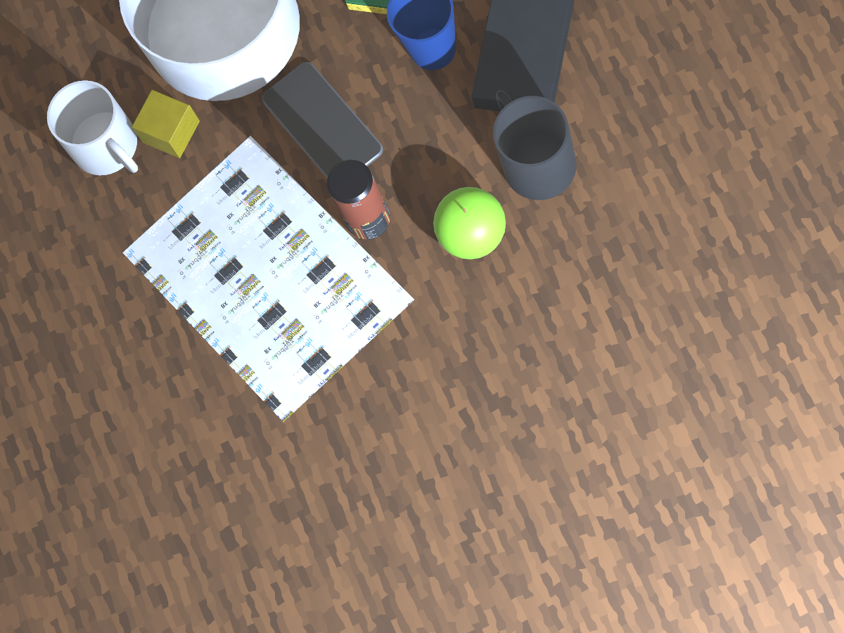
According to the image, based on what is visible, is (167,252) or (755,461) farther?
(167,252)

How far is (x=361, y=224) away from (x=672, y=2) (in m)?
0.468

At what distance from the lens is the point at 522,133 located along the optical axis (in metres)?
2.684

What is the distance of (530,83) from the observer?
2.679 metres

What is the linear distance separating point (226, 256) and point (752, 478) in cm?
67.6

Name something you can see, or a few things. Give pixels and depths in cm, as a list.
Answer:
- block (165, 124): 271.3 cm
- mug (534, 146): 268.9 cm

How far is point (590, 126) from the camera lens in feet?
8.828

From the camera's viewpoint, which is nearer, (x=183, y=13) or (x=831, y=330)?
(x=831, y=330)

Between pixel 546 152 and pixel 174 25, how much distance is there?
1.637 feet

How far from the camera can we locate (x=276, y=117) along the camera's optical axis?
274.5cm

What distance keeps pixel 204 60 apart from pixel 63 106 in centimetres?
18.5

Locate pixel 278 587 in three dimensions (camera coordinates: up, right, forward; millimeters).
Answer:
(-309, -164, 2580)

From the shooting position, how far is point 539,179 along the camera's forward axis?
2.608 m

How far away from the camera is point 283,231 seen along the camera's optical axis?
8.884 ft

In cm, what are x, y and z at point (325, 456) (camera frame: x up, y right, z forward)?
(-16.1, -11.1, 261.8)

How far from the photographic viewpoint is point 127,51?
2809 millimetres

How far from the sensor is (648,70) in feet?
8.861
